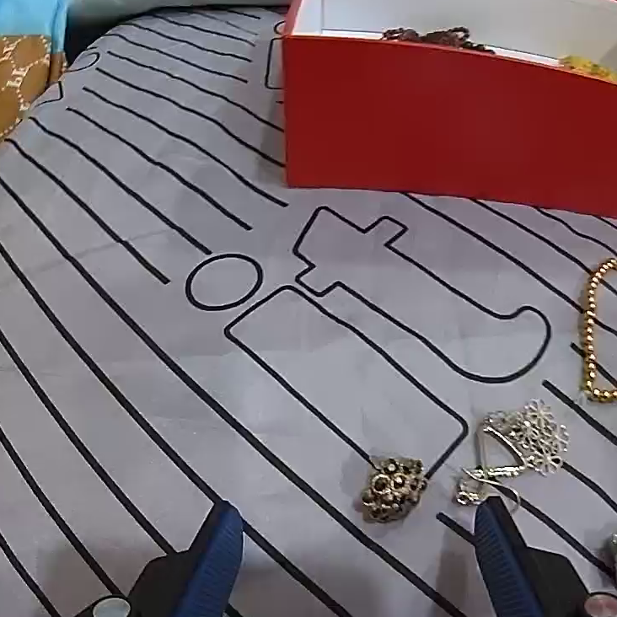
In this photo, which way must the red box located at x=524, y=129 travel vertically to reach the small dark brooch: up or down?
Down.
Pick the silver flower earring as your reference: is the small dark brooch to the left or to the right in the frame?
Left.
How must the silver flower earring located at x=516, y=449 translate in the camera frame (left/right, up/down, forward/back) to arrive where the red box located at x=524, y=129 is?
Right 15 millimetres; up 110 millimetres; forward 21 millimetres.
Is the small dark brooch narrow enough for fingers limited to a 30 millimetres opening?
Yes.
